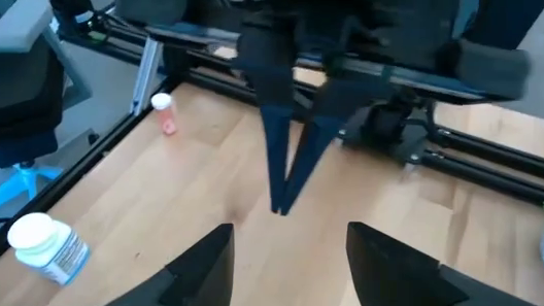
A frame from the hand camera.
For the fingertips to be even with the small translucent orange-pink bottle, the arm must advance 15 inches.
The left/right displacement of the small translucent orange-pink bottle relative to the tool tip is 6 inches left.
Measured from the camera, the white cap seen at (32, 230) is 13 inches away.
The white cap seen at (32, 230) lies to the gripper's left.
